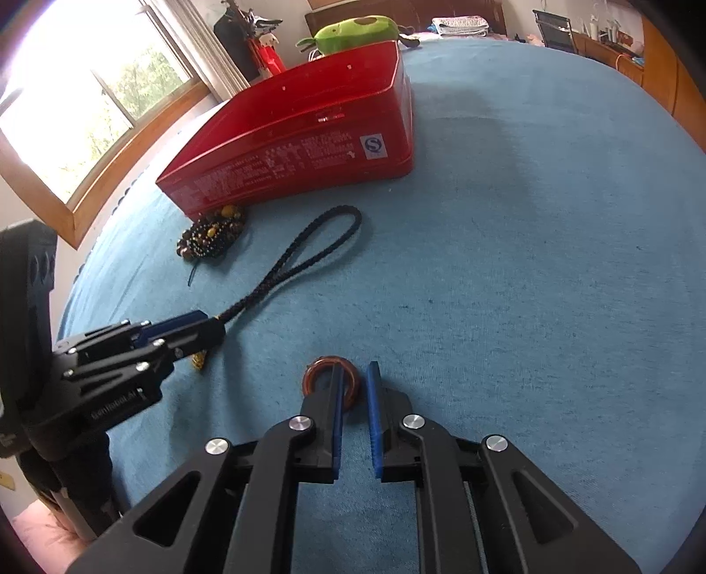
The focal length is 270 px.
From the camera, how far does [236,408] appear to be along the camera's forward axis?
142 millimetres

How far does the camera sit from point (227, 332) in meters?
0.169

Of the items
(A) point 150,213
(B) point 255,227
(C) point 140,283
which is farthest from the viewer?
(A) point 150,213

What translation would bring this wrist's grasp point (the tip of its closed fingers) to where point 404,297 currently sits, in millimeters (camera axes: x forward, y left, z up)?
(11, -27, 38)

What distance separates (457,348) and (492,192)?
10.7 centimetres

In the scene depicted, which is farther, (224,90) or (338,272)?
(224,90)

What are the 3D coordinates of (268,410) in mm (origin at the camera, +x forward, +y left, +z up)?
(136, 46, -60)

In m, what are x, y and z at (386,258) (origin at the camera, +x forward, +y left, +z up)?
(0.155, -0.020, 0.025)

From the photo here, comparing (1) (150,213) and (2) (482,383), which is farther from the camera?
(1) (150,213)

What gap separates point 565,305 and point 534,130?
0.577 feet

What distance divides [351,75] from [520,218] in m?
0.302

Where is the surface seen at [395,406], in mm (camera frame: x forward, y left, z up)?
(89, -15, -37)

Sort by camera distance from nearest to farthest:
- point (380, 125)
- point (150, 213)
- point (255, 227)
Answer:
point (380, 125), point (255, 227), point (150, 213)

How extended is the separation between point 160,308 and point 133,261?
0.160 meters

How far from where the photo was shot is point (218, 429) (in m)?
0.140

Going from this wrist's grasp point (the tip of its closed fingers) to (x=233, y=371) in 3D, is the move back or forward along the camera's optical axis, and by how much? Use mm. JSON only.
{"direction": "forward", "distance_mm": 25}

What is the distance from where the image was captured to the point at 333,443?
7.2 centimetres

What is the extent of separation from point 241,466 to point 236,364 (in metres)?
0.102

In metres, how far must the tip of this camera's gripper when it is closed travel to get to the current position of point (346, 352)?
0.014

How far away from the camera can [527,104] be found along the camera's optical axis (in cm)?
18.6

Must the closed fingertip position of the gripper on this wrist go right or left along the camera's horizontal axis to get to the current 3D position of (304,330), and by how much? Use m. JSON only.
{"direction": "left", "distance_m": 0.028}

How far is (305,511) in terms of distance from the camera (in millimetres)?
105

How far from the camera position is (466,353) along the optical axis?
0.386 feet

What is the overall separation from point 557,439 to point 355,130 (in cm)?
20.6

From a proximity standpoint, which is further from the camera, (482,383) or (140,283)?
(140,283)

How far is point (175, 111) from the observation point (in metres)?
1.183

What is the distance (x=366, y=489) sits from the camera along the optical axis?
0.103 meters
